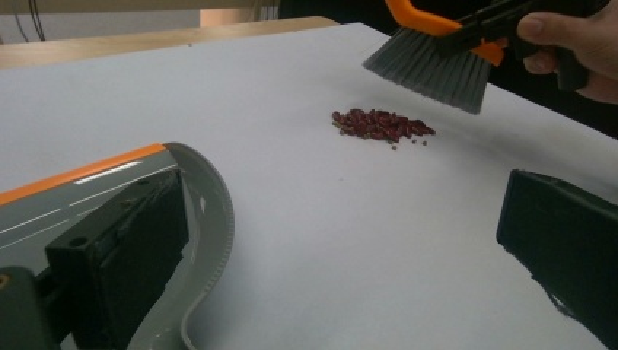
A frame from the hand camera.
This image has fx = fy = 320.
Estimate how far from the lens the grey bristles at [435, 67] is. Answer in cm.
33.4 cm
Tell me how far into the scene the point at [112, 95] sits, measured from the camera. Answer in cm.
29.5 cm
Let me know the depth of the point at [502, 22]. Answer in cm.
28.4 cm
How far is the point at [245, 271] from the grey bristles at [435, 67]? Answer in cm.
28.2 cm
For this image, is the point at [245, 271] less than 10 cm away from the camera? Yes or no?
No
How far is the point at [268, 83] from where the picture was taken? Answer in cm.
37.7 cm
